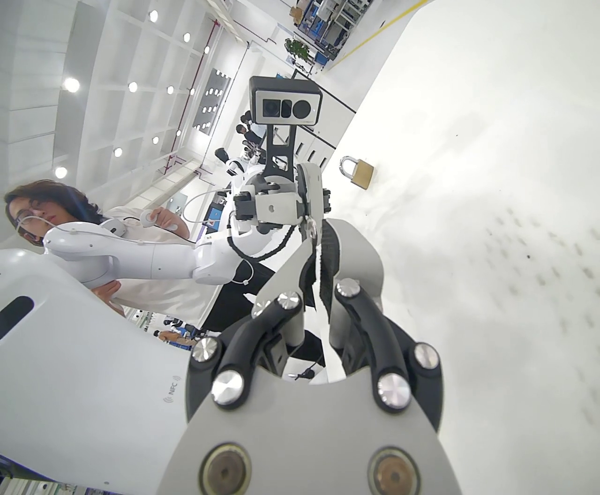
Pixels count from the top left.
Any idea how far the surface at (x=155, y=122) is from the surface at (x=158, y=131) (m)?
0.25 meters
Any idea how far the surface at (x=480, y=61) is from the surface at (x=421, y=336) (m)?
0.32 meters
Any idea how far the surface at (x=77, y=97) is from the surface at (x=474, y=123) (m)?
4.44 meters
